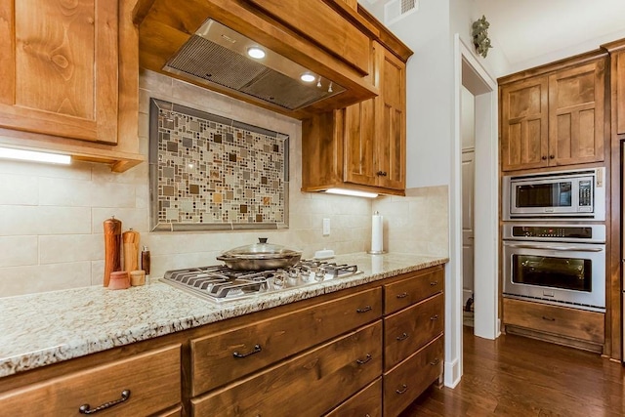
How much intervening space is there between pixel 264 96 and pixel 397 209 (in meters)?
1.40

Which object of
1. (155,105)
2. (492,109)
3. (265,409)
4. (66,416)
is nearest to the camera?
(66,416)

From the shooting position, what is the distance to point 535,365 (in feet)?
8.30

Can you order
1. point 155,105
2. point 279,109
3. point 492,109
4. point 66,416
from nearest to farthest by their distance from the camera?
1. point 66,416
2. point 155,105
3. point 279,109
4. point 492,109

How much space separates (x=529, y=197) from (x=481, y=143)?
2.30 feet

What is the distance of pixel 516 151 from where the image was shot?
3.21 metres

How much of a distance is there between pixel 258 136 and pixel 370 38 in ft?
2.82

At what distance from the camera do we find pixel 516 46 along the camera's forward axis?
3477 mm

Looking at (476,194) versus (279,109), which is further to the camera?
(476,194)

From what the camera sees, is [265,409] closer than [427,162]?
Yes

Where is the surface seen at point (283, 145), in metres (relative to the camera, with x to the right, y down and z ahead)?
(-0.18, -0.41, 2.03)

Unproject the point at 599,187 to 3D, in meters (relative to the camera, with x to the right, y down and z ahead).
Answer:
(2.47, -0.19, 2.72)

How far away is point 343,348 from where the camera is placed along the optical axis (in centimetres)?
135

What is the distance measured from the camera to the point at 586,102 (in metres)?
2.84

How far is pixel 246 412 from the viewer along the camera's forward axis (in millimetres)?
994

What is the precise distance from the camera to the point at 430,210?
7.68 ft

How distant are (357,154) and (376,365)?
1.24 m

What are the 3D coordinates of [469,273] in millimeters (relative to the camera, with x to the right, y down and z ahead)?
(1928, 805, 3885)

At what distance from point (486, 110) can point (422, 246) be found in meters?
1.80

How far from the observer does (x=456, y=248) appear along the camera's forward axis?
2270 mm

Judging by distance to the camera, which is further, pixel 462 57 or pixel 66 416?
pixel 462 57

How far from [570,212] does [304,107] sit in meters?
2.64

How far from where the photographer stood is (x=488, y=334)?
3.12 meters
